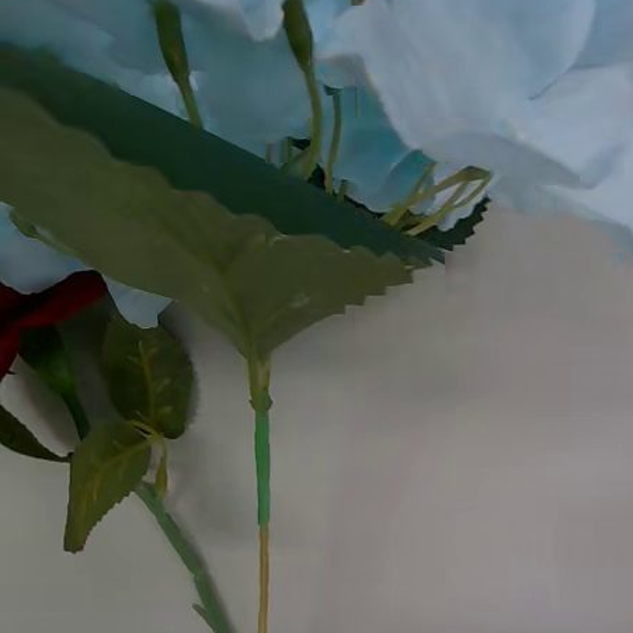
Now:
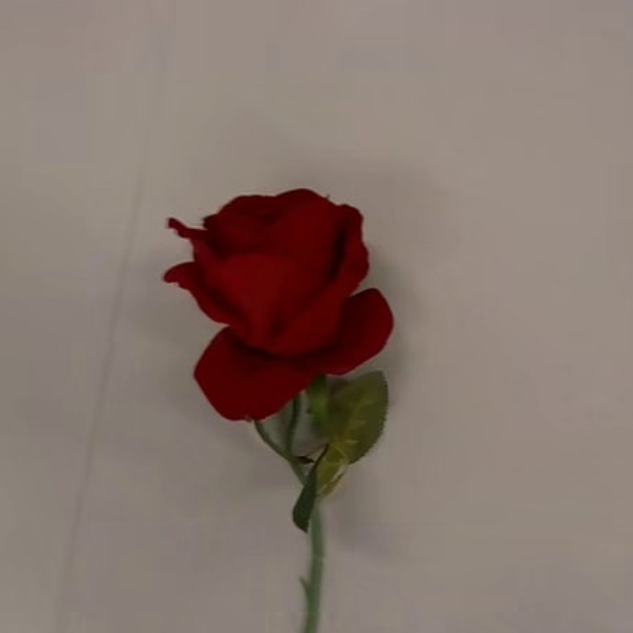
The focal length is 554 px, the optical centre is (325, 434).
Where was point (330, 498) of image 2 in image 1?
[175, 492]
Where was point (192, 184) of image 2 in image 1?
out of view
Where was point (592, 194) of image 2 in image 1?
out of view
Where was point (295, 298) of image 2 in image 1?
out of view
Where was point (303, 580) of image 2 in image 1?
[198, 606]
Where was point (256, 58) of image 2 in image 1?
out of view
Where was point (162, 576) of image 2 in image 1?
out of view
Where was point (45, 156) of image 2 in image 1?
out of view
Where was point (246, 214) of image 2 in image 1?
out of view
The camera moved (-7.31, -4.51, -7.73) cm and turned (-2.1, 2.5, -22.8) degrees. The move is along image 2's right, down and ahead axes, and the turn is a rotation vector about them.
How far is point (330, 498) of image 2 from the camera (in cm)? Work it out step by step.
In image 1: (175, 492)
Lens distortion: small
Corrected for the turn = (175, 492) rotated by (2.1, -2.5, 22.8) degrees = (143, 405)
Shift in x = 143 - 330 = -187 px
Pixels from centre = 143 - 325 = -182 px
Depth = (focal length × move right - pixels from centre × move ahead) / shift = (554 × (-7.31) - (-182) × (-7.73)) / (-187) = (-4049.74 - 1406.86) / (-187) = -5456.6 / (-187) = 29.2 cm
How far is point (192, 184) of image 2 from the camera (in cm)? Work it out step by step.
In image 1: out of view, so can't triangulate
Estimated depth ≈ 27.2 cm
